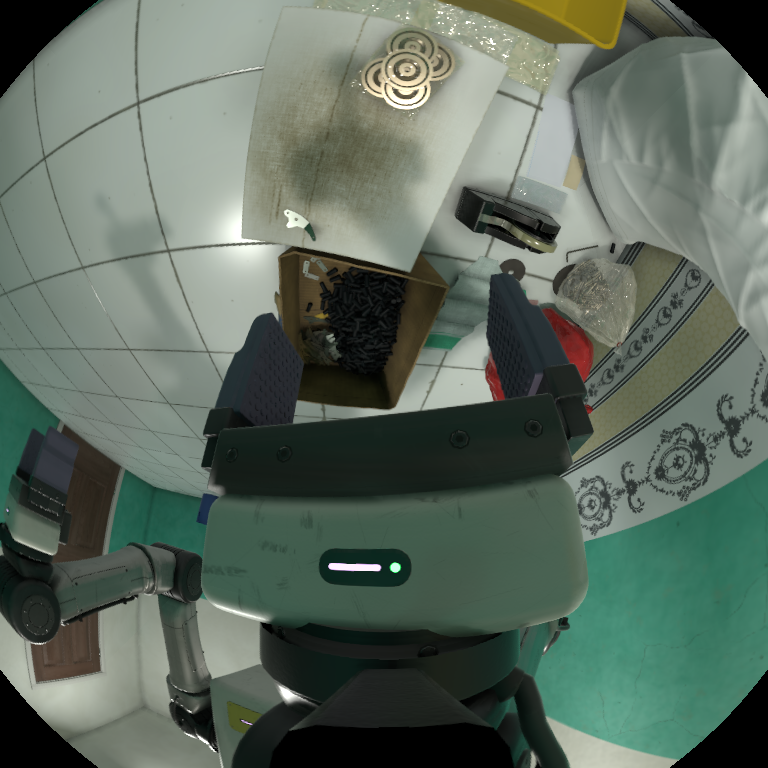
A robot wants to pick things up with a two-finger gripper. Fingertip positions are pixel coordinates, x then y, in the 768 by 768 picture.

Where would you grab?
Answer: [[372, 47], [442, 91]]

